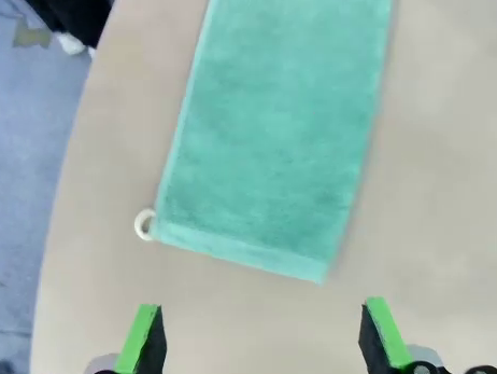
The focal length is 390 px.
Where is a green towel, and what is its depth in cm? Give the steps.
Pixel: (259, 183)
Edges: (191, 74), (371, 122)
Size in pixels = √((371 − 191)² + (122 − 74)²) = 186 px
Actual size ≈ 18.2 cm
Distance = focal length × actual size / size in pixels = 390 × 18.2 / 186 = 38.2 cm
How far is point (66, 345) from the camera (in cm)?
38.2
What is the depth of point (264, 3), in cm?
35.7
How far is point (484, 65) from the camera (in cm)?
35.8
